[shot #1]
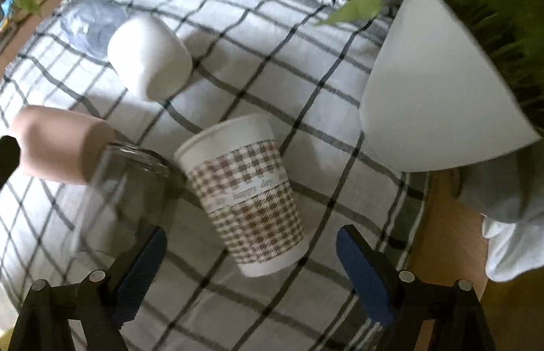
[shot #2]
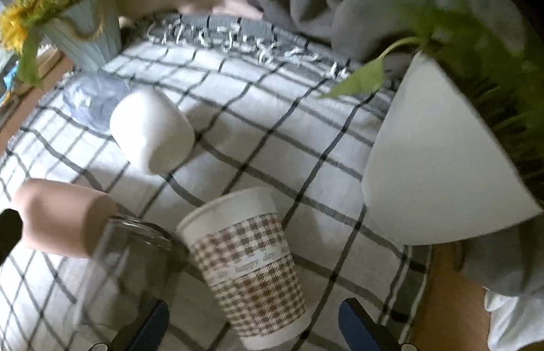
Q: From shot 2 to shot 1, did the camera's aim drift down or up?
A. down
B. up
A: A
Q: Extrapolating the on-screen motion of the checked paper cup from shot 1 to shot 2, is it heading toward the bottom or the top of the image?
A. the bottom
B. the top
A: A
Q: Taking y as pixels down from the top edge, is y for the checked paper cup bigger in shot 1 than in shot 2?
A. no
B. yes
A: A
